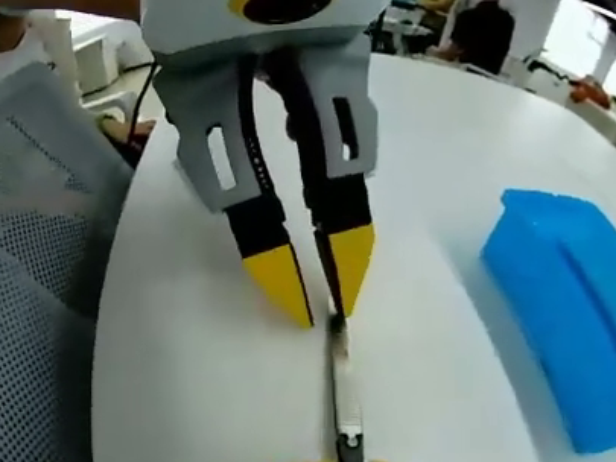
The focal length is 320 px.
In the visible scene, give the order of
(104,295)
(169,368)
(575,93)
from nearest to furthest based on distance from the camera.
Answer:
1. (169,368)
2. (104,295)
3. (575,93)

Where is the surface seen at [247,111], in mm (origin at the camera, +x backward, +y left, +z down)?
(-119, 24, -48)

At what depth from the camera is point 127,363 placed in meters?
0.133

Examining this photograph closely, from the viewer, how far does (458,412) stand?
122mm

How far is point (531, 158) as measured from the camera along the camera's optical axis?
0.347 m

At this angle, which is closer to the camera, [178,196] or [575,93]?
[178,196]

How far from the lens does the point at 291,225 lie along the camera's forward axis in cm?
20.6

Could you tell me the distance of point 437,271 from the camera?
0.186 m

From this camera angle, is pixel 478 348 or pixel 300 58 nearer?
pixel 300 58

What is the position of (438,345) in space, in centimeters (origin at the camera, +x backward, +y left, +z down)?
(-14.9, -6.8, 5.8)

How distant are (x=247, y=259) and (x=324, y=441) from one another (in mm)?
83

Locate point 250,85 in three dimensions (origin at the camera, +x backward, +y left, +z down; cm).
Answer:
(-12.1, 2.4, -6.0)

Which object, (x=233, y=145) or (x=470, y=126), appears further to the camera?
(x=470, y=126)

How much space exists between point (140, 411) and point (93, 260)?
117 mm

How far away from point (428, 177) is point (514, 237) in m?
0.113

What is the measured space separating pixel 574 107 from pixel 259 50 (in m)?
3.250

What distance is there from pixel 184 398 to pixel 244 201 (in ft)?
0.297

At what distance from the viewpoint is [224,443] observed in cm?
11.1

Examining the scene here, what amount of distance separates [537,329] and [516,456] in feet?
0.249

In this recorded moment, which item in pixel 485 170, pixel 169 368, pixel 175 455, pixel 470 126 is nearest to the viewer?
pixel 175 455

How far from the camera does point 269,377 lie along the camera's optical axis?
0.134 metres

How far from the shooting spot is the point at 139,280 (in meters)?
0.171

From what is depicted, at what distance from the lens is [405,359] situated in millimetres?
143
